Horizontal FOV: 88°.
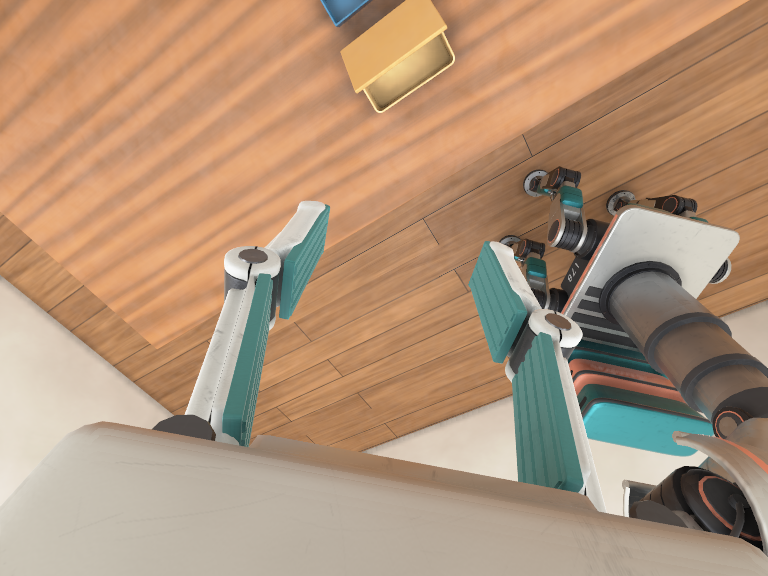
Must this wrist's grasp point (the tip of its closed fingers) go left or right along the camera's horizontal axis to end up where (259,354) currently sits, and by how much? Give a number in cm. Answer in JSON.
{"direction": "left", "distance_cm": 3.8}

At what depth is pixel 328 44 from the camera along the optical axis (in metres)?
0.626

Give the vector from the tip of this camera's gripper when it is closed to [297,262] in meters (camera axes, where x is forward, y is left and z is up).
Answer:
(-0.039, 0.037, -0.002)

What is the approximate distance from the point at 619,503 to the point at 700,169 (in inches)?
47.44

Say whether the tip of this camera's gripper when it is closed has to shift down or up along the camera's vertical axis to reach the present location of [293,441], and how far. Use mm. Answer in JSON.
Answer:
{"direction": "down", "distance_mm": 34}

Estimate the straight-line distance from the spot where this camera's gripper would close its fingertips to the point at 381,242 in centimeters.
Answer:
144.2

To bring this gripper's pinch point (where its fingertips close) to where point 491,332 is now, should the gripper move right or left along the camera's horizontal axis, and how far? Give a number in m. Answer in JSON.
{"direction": "right", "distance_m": 0.034}

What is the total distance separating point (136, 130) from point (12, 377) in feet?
5.256

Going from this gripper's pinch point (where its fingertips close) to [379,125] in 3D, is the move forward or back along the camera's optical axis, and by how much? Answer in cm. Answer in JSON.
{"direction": "forward", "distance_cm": 51.2}

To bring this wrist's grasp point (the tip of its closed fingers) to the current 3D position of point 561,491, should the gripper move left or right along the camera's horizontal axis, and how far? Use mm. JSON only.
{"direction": "right", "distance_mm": 20}

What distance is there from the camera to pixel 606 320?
42.30 inches

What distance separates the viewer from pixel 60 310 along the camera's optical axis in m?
1.874

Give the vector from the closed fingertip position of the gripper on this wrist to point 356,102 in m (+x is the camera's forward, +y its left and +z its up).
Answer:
(0.495, 0.054, 0.301)

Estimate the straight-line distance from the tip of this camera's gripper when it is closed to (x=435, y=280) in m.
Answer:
1.523

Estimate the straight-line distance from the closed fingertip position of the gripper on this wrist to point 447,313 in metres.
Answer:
1.619

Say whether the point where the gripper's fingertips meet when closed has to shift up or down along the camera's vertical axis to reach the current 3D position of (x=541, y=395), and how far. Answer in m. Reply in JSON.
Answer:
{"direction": "down", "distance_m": 0.040}

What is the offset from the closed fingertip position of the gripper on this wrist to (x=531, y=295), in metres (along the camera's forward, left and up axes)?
(-0.027, -0.046, -0.014)

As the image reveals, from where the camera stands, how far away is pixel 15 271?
1774 mm

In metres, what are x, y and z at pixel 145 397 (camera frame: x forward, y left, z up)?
(2.116, 1.274, -0.585)

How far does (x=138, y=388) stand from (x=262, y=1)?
2.111 m
